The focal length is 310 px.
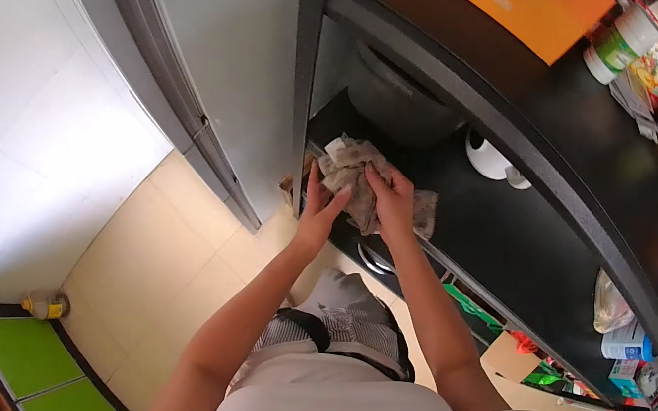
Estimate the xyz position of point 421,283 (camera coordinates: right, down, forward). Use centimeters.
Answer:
(12.9, 11.1, 40.5)

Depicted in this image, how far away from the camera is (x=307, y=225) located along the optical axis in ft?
1.442

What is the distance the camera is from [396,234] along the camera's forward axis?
0.420m

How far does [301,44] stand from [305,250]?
277 mm

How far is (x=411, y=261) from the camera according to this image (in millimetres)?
414

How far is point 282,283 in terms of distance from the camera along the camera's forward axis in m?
0.411

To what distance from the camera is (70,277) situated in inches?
47.16

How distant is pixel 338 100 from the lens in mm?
625

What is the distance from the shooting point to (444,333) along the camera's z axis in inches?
14.74

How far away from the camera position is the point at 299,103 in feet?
1.633

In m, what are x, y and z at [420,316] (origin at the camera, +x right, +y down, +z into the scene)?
(0.130, 0.162, 0.405)

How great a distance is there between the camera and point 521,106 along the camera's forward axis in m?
0.283

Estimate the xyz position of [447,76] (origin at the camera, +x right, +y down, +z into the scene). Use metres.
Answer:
(0.112, -0.121, 0.253)
